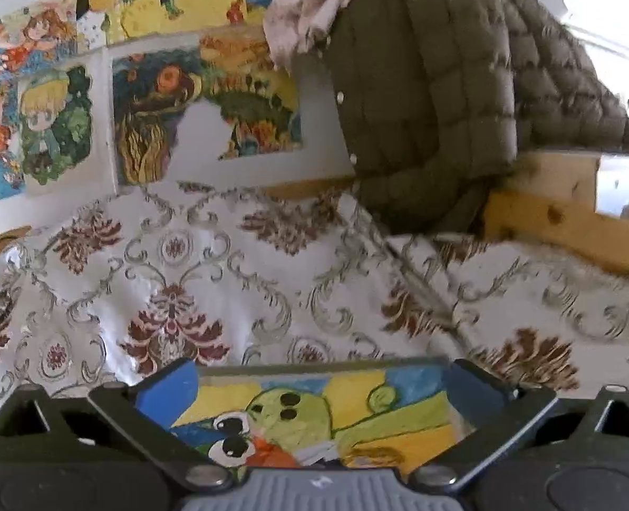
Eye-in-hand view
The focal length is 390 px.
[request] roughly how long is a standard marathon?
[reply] about 42.2 km
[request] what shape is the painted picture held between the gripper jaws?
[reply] flat and rectangular
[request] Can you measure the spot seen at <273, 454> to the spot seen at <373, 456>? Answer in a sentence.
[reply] Taking depth into account, the spot seen at <273, 454> and the spot seen at <373, 456> are 9.7 centimetres apart.
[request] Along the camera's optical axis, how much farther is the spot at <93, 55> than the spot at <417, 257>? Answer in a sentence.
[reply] The extra depth of the spot at <93, 55> over the spot at <417, 257> is 24.2 centimetres.
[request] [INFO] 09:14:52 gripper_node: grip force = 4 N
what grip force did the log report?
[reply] The log reported a grip force of 4 N.
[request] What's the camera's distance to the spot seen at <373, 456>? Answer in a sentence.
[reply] The distance between the camera and the spot seen at <373, 456> comes out to 34.0 centimetres.
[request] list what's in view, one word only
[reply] jacket
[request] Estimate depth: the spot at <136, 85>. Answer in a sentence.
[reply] Seen from the camera, the spot at <136, 85> lies at a depth of 93.0 centimetres.
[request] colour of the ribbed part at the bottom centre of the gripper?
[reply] grey
